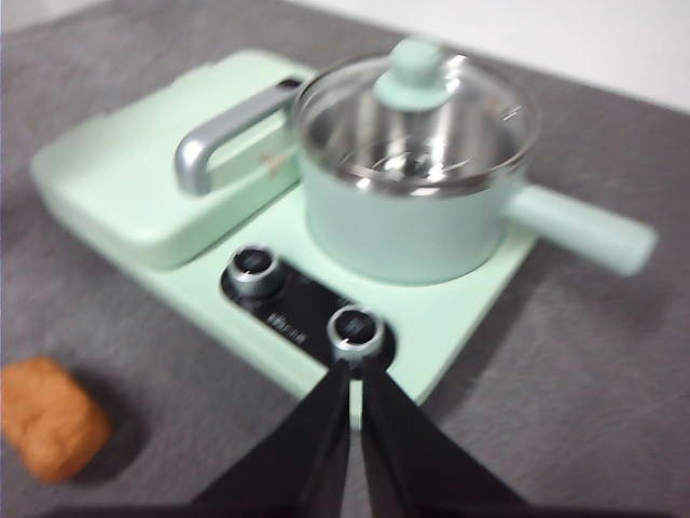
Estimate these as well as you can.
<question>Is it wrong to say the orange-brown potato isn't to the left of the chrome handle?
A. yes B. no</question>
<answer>A. yes</answer>
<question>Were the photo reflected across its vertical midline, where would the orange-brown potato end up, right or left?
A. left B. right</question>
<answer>B. right</answer>
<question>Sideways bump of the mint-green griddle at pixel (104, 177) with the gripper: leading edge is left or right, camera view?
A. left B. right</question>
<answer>A. left</answer>
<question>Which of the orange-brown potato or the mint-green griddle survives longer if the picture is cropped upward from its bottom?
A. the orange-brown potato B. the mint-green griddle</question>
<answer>B. the mint-green griddle</answer>
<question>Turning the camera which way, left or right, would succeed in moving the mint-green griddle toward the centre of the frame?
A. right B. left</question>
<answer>B. left</answer>
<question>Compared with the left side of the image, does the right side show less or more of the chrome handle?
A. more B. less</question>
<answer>B. less</answer>
